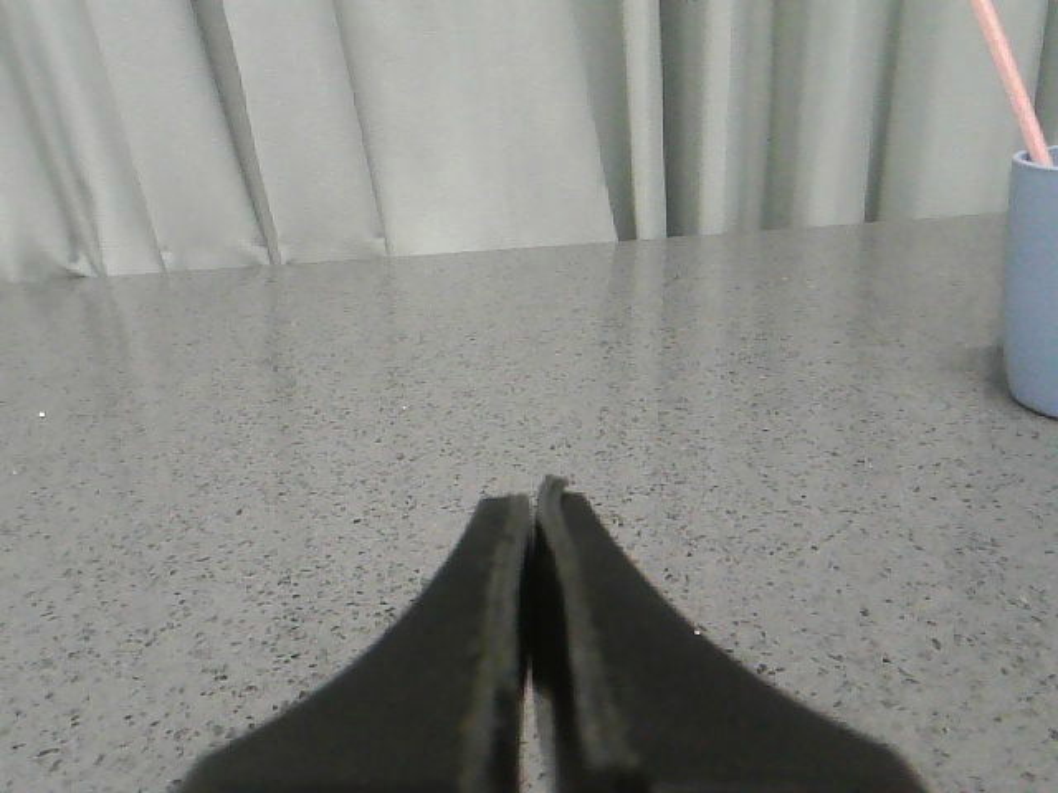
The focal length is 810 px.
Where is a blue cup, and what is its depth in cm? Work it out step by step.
Pixel: (1030, 273)
Edge pixels: (1030, 161), (1030, 408)
Span in pixels = 408 - 161 = 247 px
Actual span ≈ 10.5 cm
Depth = focal length × actual span / span in pixels = 810 × 10.5 / 247 = 34.4 cm
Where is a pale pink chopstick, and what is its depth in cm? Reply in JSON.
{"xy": [1027, 124], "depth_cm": 34.3}
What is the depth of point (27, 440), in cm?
38.7
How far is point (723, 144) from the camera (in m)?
0.685
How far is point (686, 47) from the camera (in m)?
0.675
